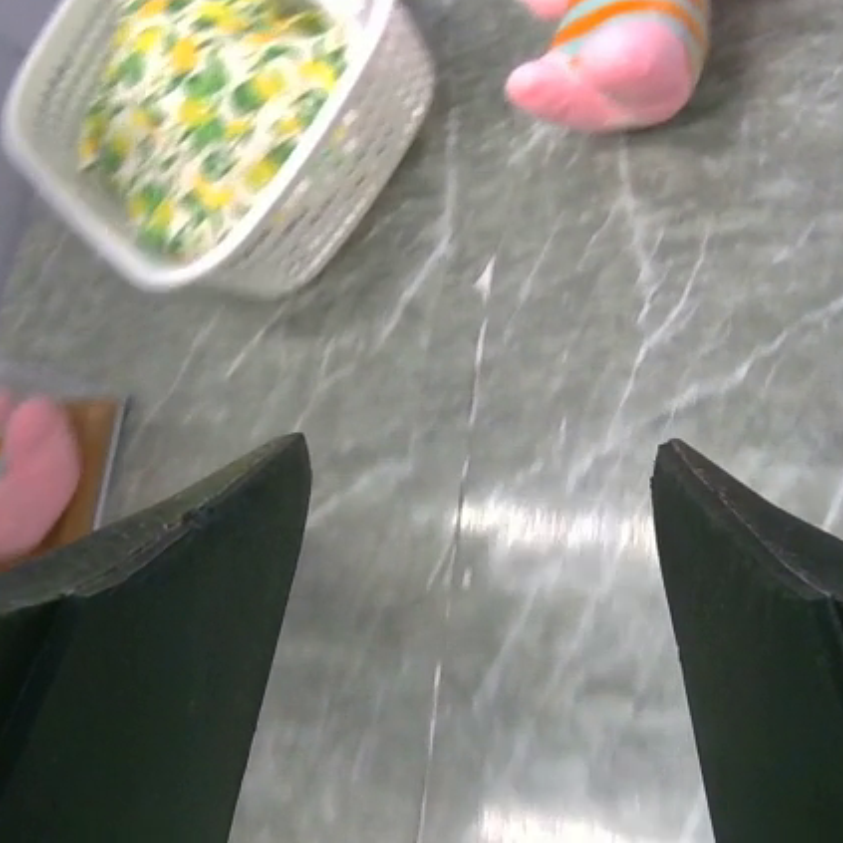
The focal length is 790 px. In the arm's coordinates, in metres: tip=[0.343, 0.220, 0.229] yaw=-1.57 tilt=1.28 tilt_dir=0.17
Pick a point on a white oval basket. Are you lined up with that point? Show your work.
White oval basket: pixel (357, 140)
Where the gripper would land, going straight down: (752, 567)
Offset right in the image ≈ -0.180 m
Offset up in the image ≈ 0.238 m
Image right, in the arm's axes = (cos(yaw), sin(yaw)) = (cos(-1.57), sin(-1.57)) = (0.001, -1.000)
Image up, in the arm's axes = (-sin(yaw), cos(yaw)) = (1.000, 0.001)
Move = offset right × image right + offset up × image up = -0.180 × (0.001, -1.000) + 0.238 × (1.000, 0.001) = (0.238, 0.180) m
New position = tip + move = (0.343, 0.220) + (0.238, 0.180) = (0.581, 0.400) m
Length of the move = √(0.238² + 0.180²) = 0.298 m
Lined up (within 0.02 m)? 0.298 ≥ 0.02, so no
